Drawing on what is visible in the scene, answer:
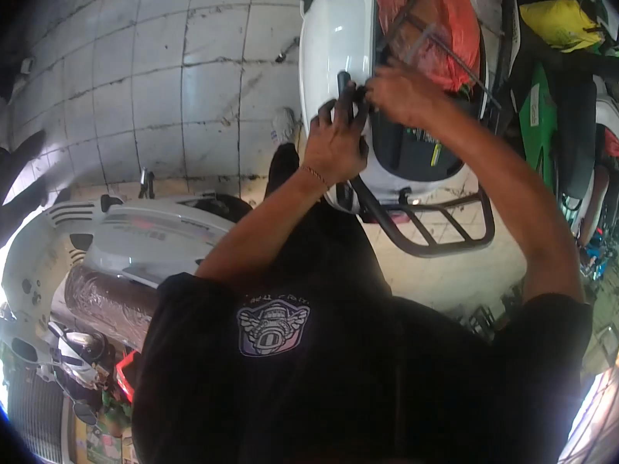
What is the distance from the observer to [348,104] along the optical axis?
0.34m

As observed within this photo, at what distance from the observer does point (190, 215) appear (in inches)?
28.51

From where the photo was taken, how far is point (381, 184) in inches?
20.17

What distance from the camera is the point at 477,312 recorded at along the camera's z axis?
9.924ft

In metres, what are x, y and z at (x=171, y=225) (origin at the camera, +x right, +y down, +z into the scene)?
(-0.442, -0.018, 0.670)

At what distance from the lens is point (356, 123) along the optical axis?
1.165 feet

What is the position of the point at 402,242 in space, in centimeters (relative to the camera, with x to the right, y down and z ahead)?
(14.8, 1.7, 36.2)

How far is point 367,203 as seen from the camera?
388 millimetres

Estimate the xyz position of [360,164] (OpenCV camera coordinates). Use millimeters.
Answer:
(82, -110, 373)

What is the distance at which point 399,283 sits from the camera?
1.99 m

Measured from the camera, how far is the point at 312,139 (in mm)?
362

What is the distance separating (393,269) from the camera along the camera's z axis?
6.007ft
